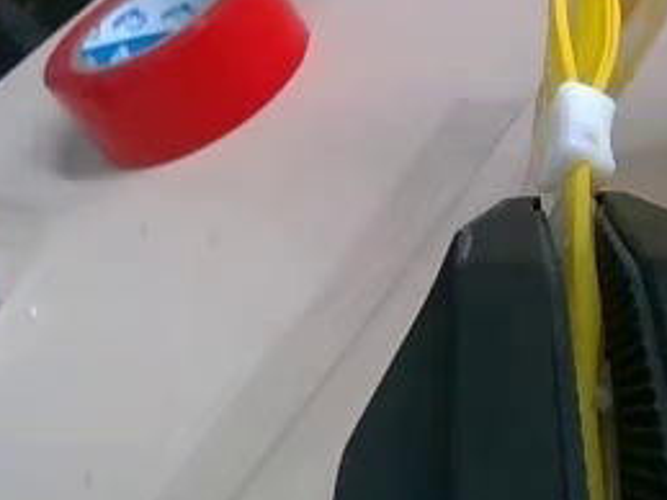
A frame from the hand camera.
[request] Depth to the surface at [333, 315], please.
[reply] About 314 millimetres.
[request] Check: the surface at [351, 295] nearer than 100 millimetres to camera? True or false?
[reply] False.
[request] Which one is more in the foreground, the surface at [215, 403] or the surface at [271, 86]?
[reply] The surface at [215, 403].
[request] Need to know the nearer one: the surface at [560, 9] or the surface at [233, 362].
[reply] The surface at [560, 9].
